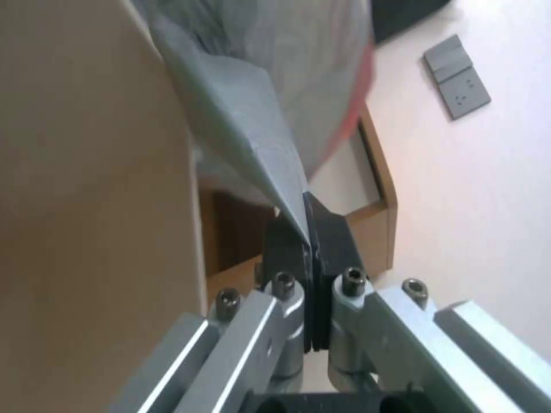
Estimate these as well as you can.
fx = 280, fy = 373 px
(1) Please determine how far apart the spot at pixel <411, 129> and the table seen at <376, 189> are. I need it in millimeters.
Solution: 422mm
(2) Which one is less deep in the scene, the spot at pixel <411, 129> or the table seen at <376, 189>?
Solution: the table seen at <376, 189>
(3) what depth is the spot at pixel <400, 148> at
I need it in millimeters.
Solution: 714mm
(4) What's the straight distance from the spot at pixel <501, 39> over to the spot at pixel <511, 61>? I need it in millimeters.
Solution: 53mm
